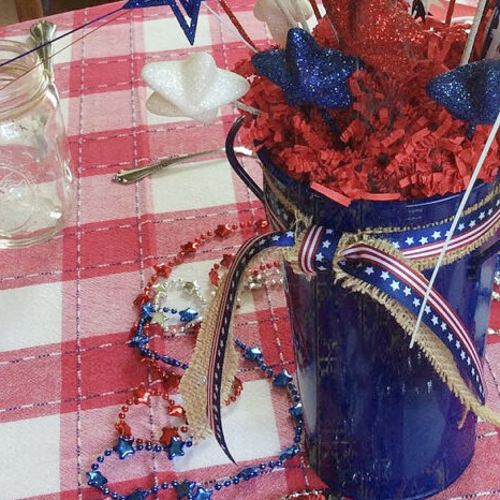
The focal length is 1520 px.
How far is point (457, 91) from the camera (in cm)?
92.0
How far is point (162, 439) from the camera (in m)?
1.149
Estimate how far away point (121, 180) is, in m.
1.433
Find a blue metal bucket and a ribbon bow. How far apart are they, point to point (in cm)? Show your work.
Blue metal bucket: pixel (377, 357), depth ≈ 103.3 cm
Ribbon bow: pixel (363, 275), depth ≈ 97.8 cm
Gap in the image plane ≈ 6.3 cm
Depth gap = 103.3 - 97.8 = 5.5 cm
Distance = √(gap in the image plane² + depth gap²) = √(6.3² + 5.5²) = 8.4 cm
